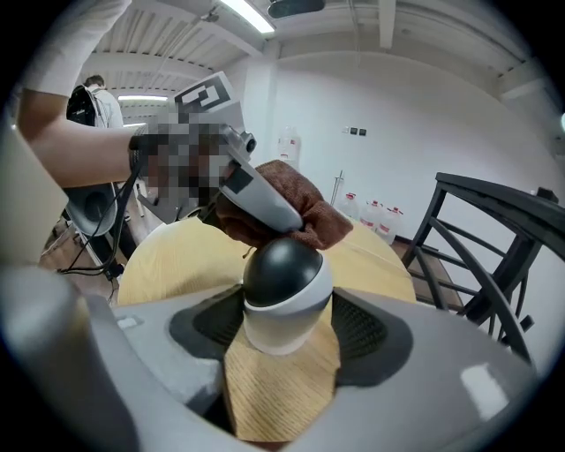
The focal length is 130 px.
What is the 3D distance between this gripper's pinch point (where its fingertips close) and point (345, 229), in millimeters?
78

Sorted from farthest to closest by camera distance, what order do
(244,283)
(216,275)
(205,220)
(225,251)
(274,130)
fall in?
(274,130) → (225,251) → (216,275) → (205,220) → (244,283)

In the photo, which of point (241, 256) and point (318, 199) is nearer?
point (318, 199)

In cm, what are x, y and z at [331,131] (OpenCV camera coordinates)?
(61.8, -120.8, 161.9)

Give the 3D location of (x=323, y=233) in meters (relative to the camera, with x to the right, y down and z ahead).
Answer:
(0.034, 0.014, 0.121)

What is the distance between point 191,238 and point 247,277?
0.818 ft

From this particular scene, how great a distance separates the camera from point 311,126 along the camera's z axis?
5.583 ft

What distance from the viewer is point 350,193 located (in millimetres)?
1764

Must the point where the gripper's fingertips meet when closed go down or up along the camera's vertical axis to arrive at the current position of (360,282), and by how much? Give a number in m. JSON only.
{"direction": "down", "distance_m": 0.055}

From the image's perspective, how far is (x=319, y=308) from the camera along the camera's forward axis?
80mm

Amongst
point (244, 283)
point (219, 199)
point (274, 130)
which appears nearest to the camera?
point (244, 283)

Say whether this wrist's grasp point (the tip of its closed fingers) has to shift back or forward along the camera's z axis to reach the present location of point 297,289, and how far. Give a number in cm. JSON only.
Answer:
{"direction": "back", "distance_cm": 3.3}

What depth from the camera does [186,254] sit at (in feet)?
0.700

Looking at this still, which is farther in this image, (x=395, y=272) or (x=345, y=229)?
(x=395, y=272)

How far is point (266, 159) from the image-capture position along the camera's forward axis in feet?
6.788

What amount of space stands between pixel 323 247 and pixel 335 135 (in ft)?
6.566

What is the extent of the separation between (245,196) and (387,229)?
2.067m

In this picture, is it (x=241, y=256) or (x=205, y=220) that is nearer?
(x=205, y=220)

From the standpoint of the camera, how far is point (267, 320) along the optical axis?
0.075m

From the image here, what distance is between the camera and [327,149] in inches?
68.59

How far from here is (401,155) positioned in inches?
52.64

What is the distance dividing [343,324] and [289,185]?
0.119 m

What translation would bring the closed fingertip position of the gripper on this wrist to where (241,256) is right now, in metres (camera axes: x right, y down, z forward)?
(-0.075, 0.016, 0.125)

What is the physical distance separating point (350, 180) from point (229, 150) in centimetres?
197.2

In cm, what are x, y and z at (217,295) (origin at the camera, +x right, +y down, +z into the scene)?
(-4.1, 4.6, 6.8)

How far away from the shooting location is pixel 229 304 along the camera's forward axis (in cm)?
7.0

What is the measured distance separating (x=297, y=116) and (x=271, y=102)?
0.492m
